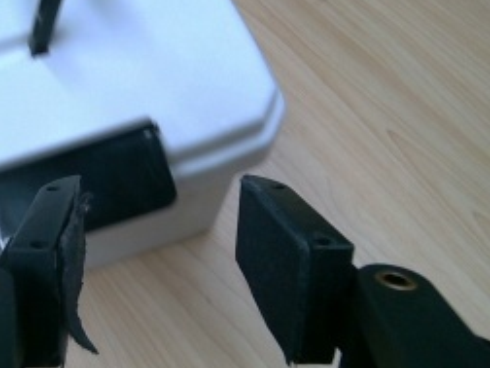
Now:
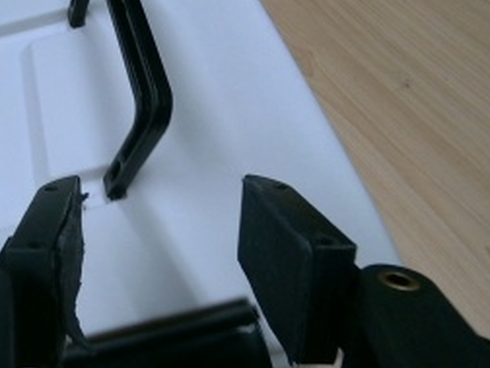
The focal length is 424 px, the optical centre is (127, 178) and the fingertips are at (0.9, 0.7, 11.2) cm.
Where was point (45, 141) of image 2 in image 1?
out of view
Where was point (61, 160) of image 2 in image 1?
out of view
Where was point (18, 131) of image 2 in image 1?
out of view
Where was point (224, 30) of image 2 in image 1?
out of view
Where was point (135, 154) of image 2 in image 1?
[47, 3]
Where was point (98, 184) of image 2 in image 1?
[24, 49]
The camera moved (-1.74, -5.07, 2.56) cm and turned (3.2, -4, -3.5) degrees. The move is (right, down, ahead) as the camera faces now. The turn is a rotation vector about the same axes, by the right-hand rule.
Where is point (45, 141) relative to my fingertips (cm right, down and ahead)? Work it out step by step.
In image 1: out of view, so can't triangulate
Estimated depth ≈ 18.2 cm
Right of the camera = (x − centre x) × depth / focal length = (45 − 127) × 18.2 / 424 = -3.5 cm
Down from the camera = (y − centre y) × depth / focal length = (141 − 178) × 18.2 / 424 = -1.6 cm
From the fingertips = (right, down, depth) − fingertips = (-3.5, -1.6, 18.2) − (0.9, 0.7, 11.2) = (-4.4, -2.3, 7.0) cm
Between the fingers? no
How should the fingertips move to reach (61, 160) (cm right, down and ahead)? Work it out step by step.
In image 1: out of view, so can't triangulate
Estimated depth ≈ 17.5 cm
Right of the camera = (x − centre x) × depth / focal length = (61 − 127) × 17.5 / 424 = -2.7 cm
Down from the camera = (y − centre y) × depth / focal length = (160 − 178) × 17.5 / 424 = -0.7 cm
From the fingertips = (right, down, depth) − fingertips = (-2.7, -0.7, 17.5) − (0.9, 0.7, 11.2) = (-3.6, -1.4, 6.3) cm
Between the fingers? no
